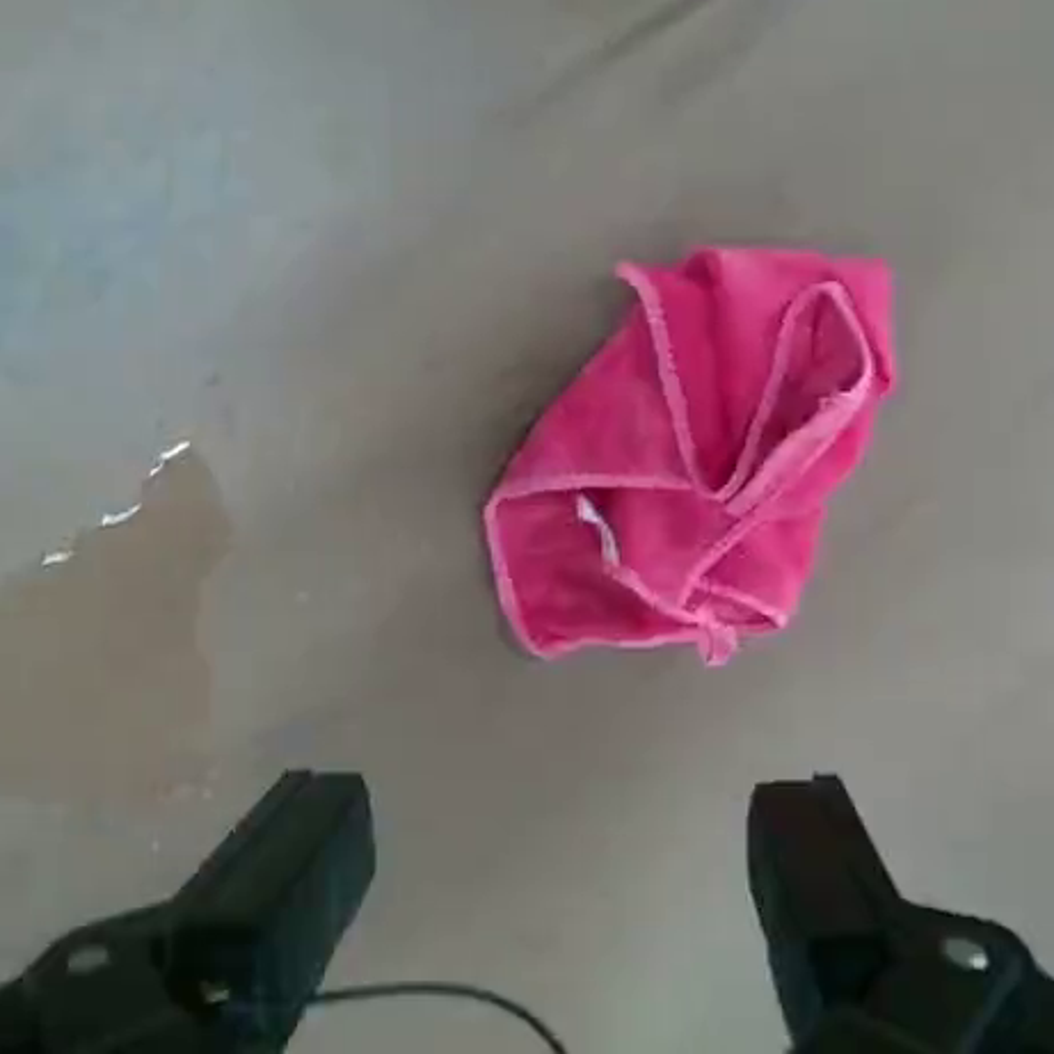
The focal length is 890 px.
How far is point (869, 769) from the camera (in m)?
0.434
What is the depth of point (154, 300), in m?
0.287
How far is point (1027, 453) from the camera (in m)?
0.397
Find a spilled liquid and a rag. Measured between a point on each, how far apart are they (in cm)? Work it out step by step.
Spilled liquid: pixel (88, 643), depth ≈ 31.6 cm
Rag: pixel (689, 453), depth ≈ 33.5 cm
Gap in the image plane ≈ 22.9 cm
Depth gap = 33.5 − 31.6 = 1.9 cm
Straight-line distance = √(gap in the image plane² + depth gap²) = √(22.9² + 1.9²) = 23.0 cm
